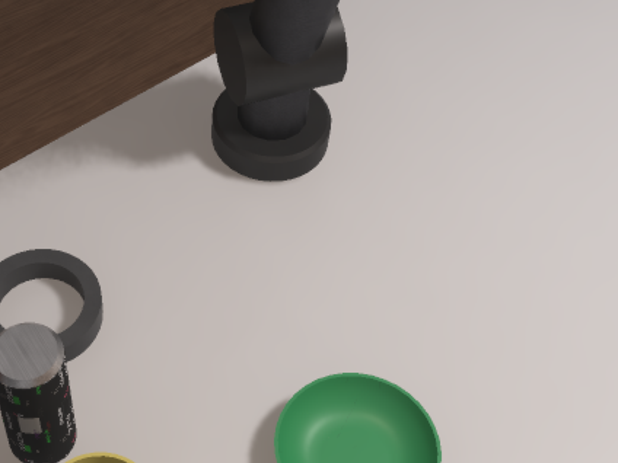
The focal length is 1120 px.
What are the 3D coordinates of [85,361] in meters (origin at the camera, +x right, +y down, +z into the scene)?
(-0.185, 0.108, 0.915)

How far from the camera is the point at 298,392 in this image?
88.9cm

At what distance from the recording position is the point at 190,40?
7.816 feet

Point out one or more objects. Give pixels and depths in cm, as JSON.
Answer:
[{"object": "bowl", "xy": [357, 449], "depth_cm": 88.9}]

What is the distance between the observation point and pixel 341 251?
3.310ft

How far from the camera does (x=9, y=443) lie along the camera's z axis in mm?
847

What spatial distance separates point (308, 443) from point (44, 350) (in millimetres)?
235

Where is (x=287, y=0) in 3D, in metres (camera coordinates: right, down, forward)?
(-0.016, -0.178, 0.860)

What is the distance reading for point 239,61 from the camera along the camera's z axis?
0.942m

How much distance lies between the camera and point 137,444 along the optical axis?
0.875m

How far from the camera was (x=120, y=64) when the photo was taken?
7.609ft

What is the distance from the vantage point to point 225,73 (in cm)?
99.5
